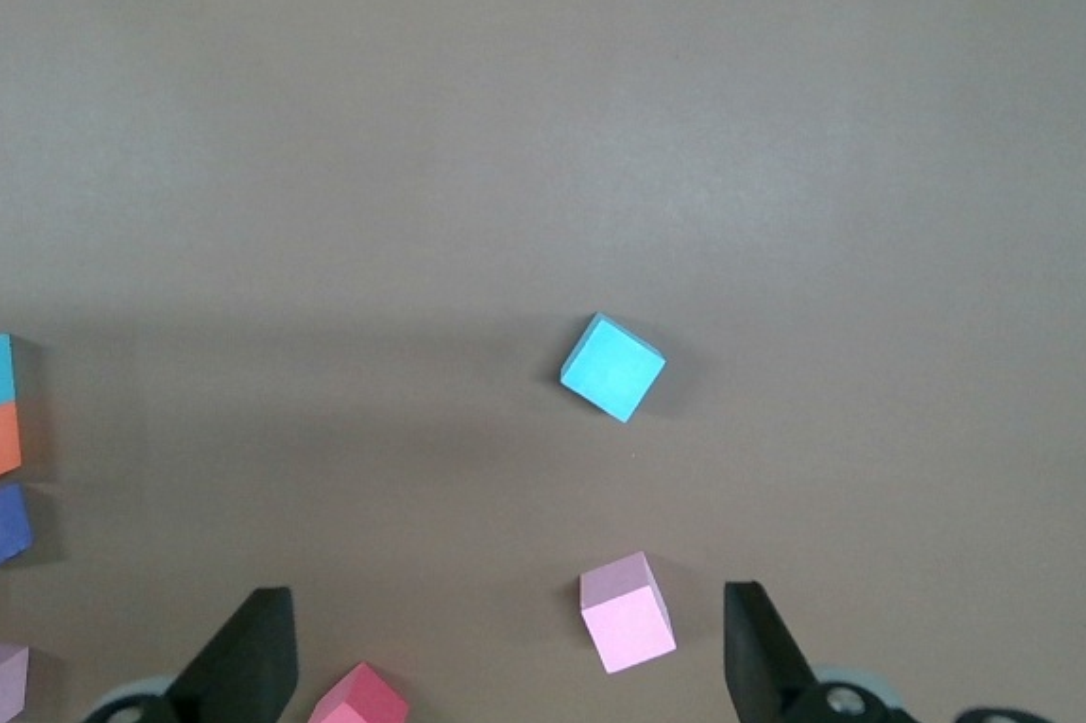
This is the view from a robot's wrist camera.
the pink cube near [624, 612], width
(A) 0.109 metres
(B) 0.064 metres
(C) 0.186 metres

B

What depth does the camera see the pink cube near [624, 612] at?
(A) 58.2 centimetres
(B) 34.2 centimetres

A

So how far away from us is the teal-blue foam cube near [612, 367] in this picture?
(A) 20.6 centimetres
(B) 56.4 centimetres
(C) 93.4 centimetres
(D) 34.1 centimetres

B

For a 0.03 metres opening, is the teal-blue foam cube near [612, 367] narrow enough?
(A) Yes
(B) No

B

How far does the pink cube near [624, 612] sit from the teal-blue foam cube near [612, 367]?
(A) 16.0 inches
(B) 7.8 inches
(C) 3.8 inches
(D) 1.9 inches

B

